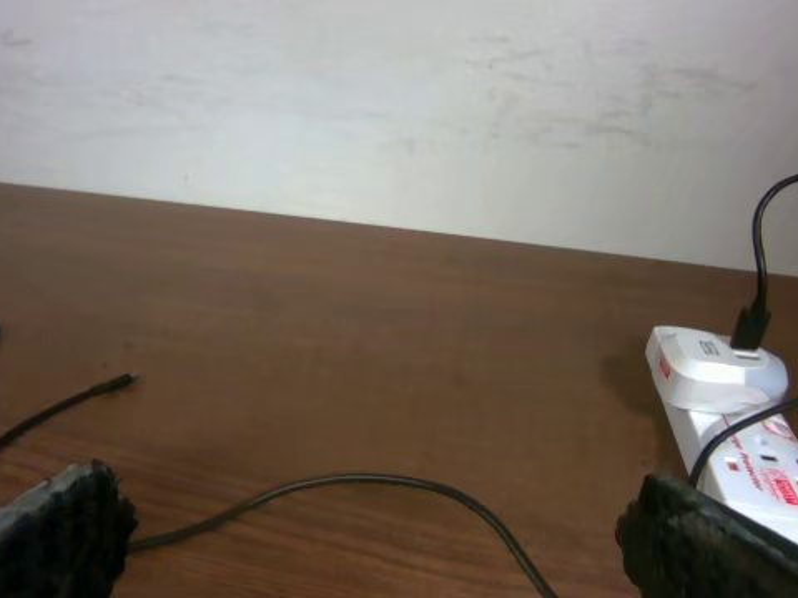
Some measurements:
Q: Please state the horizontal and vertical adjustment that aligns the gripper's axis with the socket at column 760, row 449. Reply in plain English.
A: Shift 0.217 meters to the right and 0.136 meters down.
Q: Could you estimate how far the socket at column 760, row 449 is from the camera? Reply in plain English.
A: About 0.307 meters from the camera.
